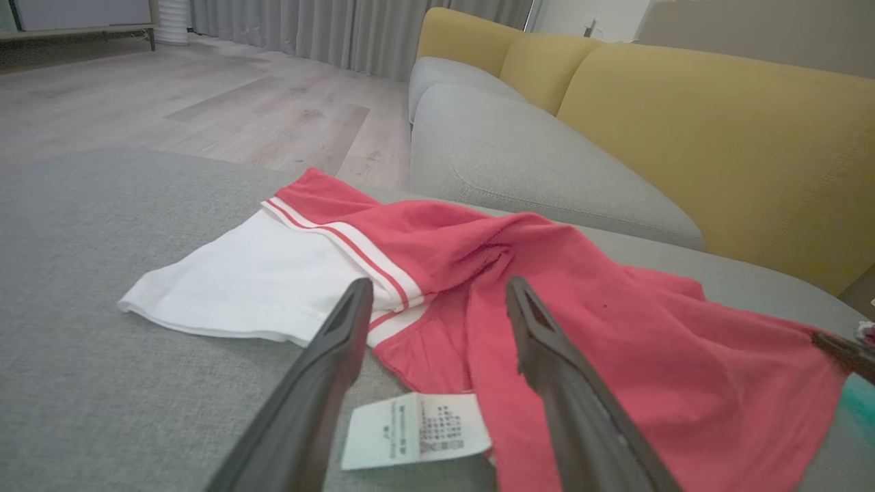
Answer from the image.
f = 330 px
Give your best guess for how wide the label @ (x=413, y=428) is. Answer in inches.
About 1.1 inches across.

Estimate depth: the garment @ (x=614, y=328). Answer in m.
0.186 metres or so.

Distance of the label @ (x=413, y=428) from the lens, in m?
Close to 0.142 metres.

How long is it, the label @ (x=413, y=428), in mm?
It's about 61 millimetres long.

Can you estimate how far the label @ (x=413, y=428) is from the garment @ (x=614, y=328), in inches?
About 4.8 inches, straight-line.

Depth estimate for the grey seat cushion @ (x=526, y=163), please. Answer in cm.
63.8 centimetres, roughly.

